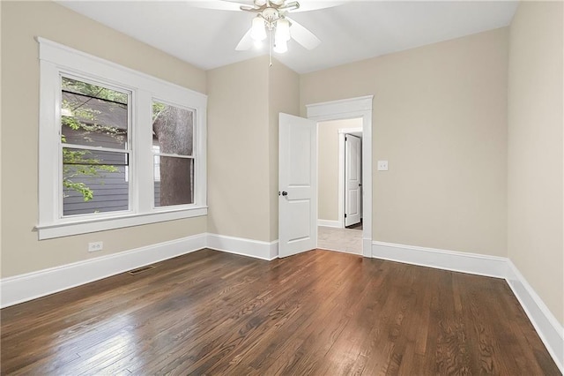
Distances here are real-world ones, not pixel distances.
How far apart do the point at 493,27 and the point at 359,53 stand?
1.45m

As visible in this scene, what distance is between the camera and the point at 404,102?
354cm

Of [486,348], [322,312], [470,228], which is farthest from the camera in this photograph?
[470,228]

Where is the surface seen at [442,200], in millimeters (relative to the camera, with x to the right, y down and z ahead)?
(2008, 160, 3316)

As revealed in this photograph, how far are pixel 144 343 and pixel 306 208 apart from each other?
278 centimetres

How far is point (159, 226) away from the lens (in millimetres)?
3621

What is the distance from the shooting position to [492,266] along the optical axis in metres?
3.04

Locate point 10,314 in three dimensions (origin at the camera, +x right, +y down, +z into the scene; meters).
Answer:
(-2.22, 1.03, 2.17)

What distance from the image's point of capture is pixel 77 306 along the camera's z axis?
2318 mm

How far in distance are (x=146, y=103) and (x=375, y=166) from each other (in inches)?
126

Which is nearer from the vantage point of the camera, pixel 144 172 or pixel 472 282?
pixel 472 282

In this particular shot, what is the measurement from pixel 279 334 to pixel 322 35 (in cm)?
314

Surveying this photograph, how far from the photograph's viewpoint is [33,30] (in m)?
2.46

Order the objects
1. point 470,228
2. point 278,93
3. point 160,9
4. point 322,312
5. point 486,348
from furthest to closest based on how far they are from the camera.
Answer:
1. point 278,93
2. point 470,228
3. point 160,9
4. point 322,312
5. point 486,348

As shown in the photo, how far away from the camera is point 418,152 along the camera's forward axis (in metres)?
3.46

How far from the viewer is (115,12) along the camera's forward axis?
2.75m

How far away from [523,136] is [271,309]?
273 centimetres

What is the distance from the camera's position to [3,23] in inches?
89.4

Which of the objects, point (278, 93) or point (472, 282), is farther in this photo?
point (278, 93)

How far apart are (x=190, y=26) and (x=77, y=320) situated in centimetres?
303

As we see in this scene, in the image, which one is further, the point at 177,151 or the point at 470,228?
the point at 177,151

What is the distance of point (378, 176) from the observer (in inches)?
147

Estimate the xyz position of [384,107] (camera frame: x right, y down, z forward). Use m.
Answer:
(1.42, -1.12, 3.68)
